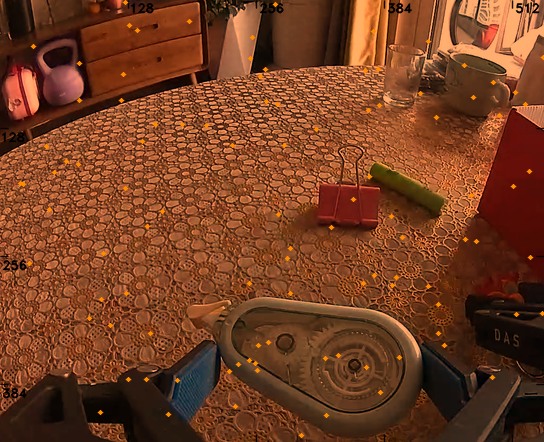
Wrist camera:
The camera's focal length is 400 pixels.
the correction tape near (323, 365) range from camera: 129 millimetres
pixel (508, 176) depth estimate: 284 millimetres
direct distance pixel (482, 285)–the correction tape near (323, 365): 197 millimetres
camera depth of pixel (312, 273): 282 millimetres
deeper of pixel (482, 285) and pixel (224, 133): Pixel (224, 133)
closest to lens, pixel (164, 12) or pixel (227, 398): Pixel (227, 398)
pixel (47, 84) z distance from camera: 1304 millimetres
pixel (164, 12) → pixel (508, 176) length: 1479 millimetres
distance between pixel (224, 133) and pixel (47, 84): 1266 millimetres
